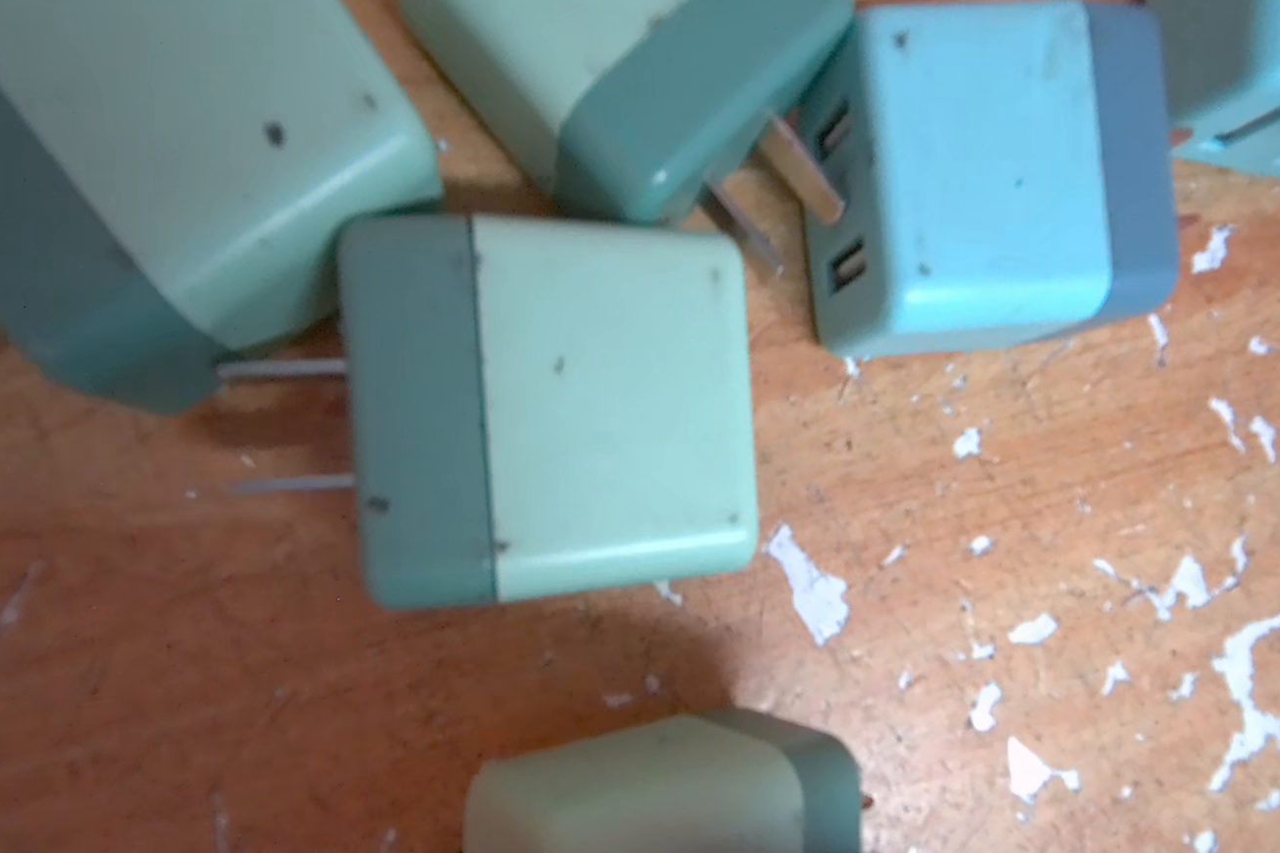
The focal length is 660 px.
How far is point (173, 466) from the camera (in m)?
0.089
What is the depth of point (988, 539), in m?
0.117
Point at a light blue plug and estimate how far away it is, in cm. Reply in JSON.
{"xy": [982, 118], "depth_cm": 8.7}
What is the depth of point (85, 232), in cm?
6.4
